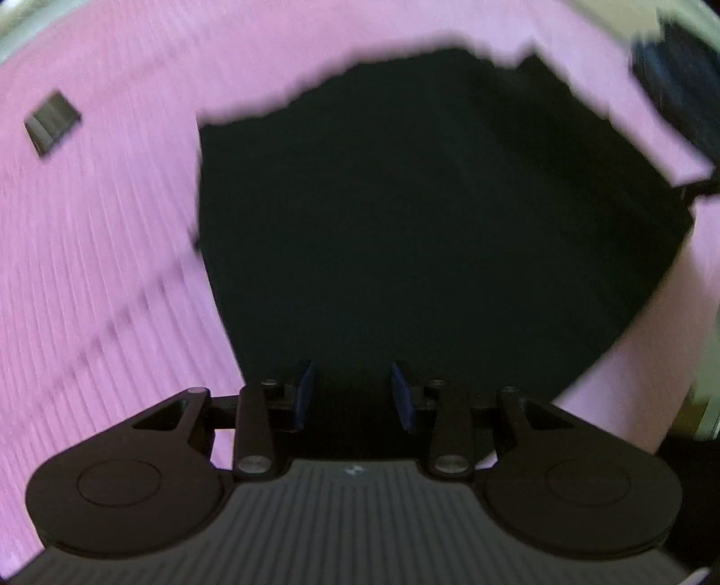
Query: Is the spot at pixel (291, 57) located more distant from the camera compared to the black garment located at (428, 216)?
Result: yes
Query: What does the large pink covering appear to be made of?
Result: It appears to be made of a soft, ribbed fabric.
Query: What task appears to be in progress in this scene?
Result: The task appears to involve handling or folding a piece of cloth laid out on a flat surface.
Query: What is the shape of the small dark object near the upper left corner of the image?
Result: Roughly rectangular.
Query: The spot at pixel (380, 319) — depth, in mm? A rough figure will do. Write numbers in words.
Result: two hundred nineteen millimetres
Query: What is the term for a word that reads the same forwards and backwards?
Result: Such a word is called a palindrome.
